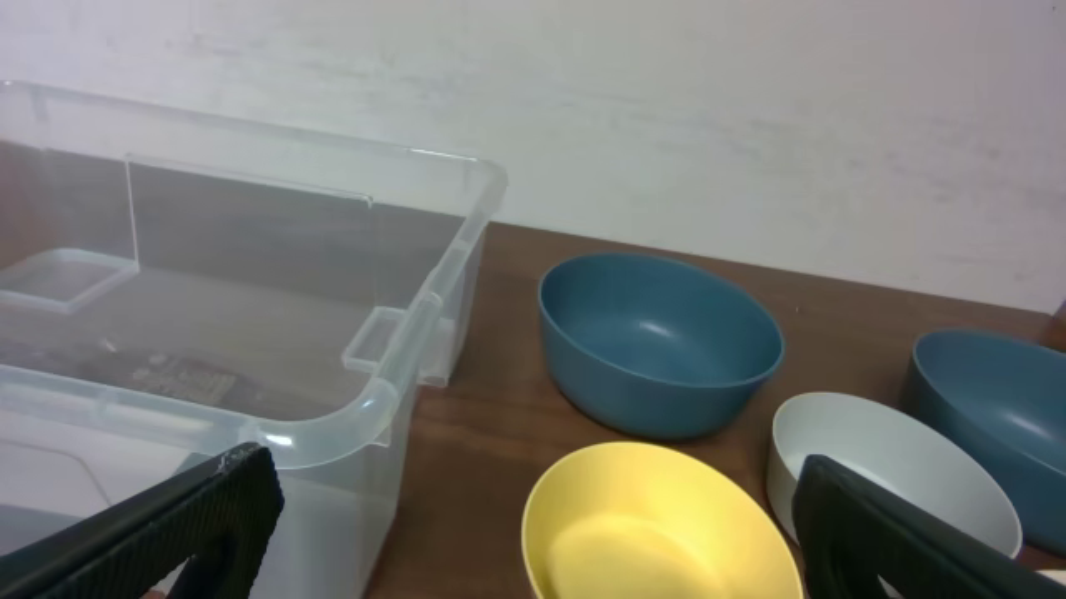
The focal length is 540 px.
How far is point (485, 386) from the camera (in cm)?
37.5
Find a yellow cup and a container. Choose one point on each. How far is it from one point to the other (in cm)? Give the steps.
Yellow cup: pixel (645, 529), depth ≈ 28.4 cm
Container: pixel (663, 343), depth ≈ 44.1 cm
Gap across the image ≈ 9.8 cm
Depth gap = 44.1 − 28.4 = 15.7 cm
Distance = √(gap across the image² + depth gap²) = √(9.8² + 15.7²) = 18.5 cm
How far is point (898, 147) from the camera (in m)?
0.532
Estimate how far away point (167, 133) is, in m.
0.379
